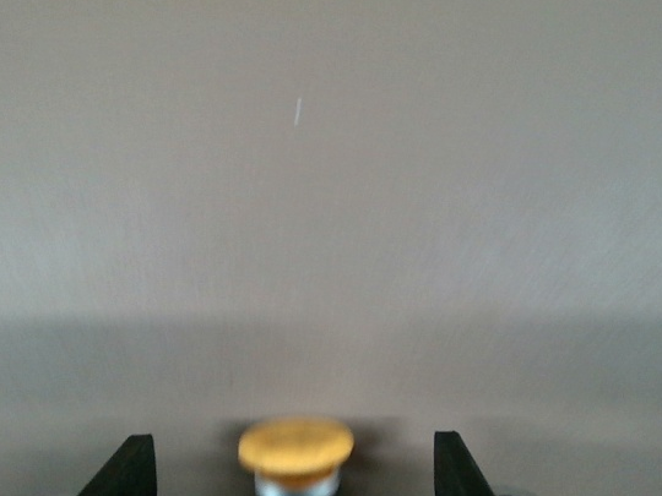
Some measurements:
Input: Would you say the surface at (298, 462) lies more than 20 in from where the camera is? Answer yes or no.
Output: No.
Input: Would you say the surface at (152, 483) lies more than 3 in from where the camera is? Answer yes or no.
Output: Yes.
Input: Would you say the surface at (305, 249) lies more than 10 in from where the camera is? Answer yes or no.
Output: No.
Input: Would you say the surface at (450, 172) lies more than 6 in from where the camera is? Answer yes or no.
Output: Yes.
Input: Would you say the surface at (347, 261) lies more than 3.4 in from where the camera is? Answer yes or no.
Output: Yes.
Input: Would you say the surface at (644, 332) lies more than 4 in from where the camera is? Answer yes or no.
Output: Yes.
